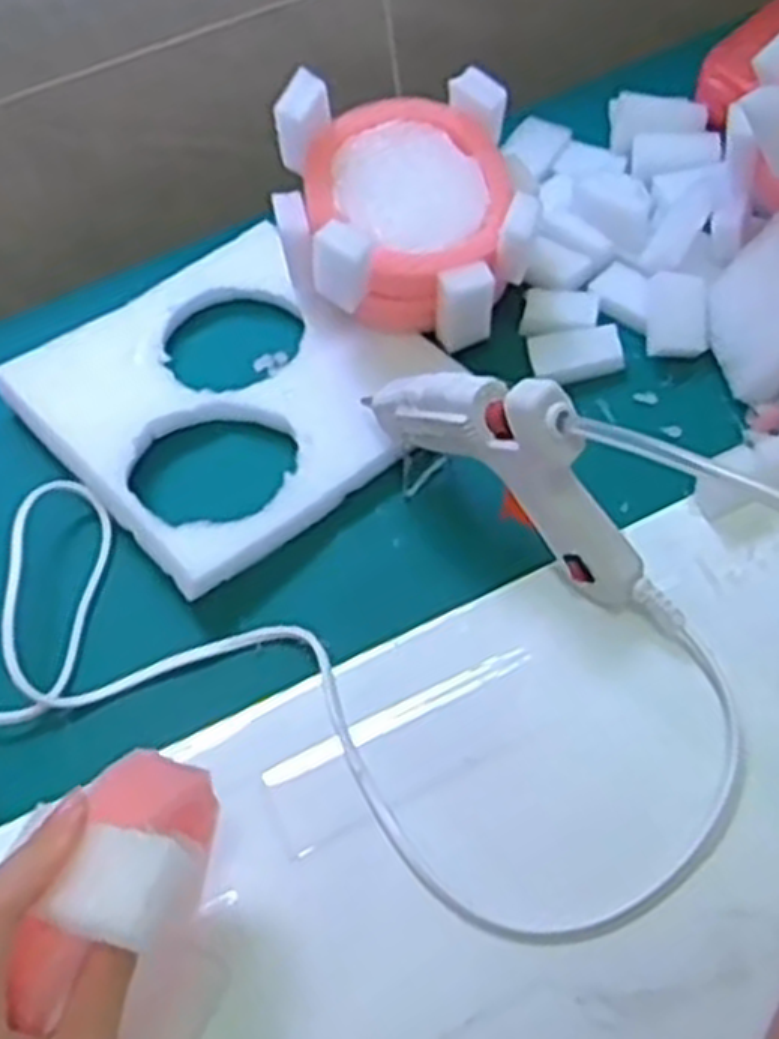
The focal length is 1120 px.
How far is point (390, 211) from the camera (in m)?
0.522
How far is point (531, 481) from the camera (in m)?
0.468
